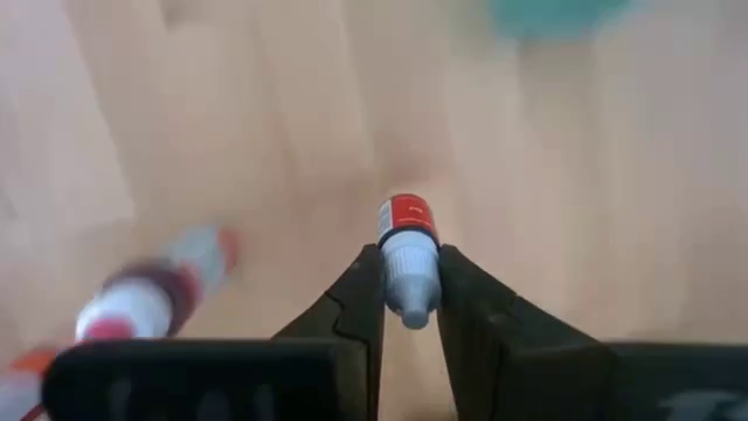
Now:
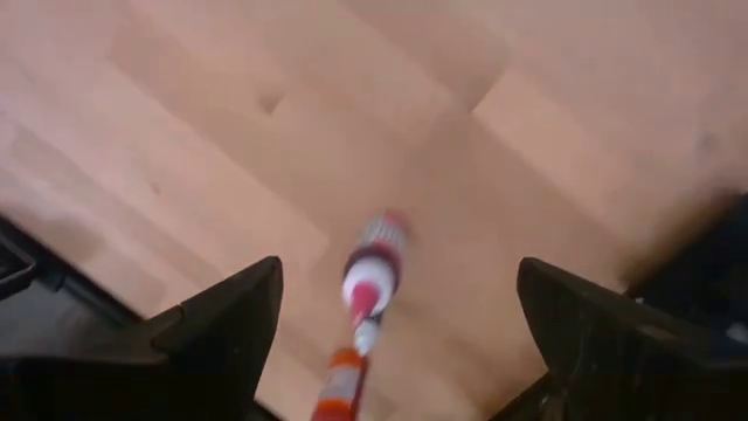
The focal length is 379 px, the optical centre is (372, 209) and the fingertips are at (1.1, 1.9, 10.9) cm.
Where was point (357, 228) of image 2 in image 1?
[177, 225]
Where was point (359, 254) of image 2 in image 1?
[143, 271]
